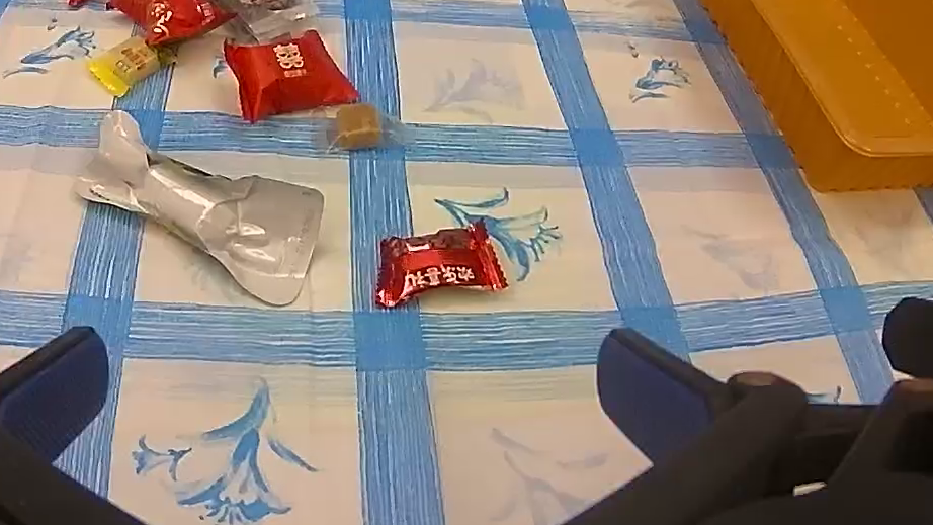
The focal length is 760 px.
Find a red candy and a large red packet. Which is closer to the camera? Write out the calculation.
Red candy: pixel (439, 266), depth ≈ 31.1 cm
Large red packet: pixel (289, 74), depth ≈ 36.9 cm
Depths: 31.1 < 36.9
Closer to the camera: red candy
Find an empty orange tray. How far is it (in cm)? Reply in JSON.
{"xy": [870, 38], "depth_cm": 49.3}
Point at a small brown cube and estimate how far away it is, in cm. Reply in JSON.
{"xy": [355, 126], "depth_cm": 36.6}
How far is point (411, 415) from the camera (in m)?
0.277
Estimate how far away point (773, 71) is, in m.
0.398
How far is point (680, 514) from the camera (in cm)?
6.4
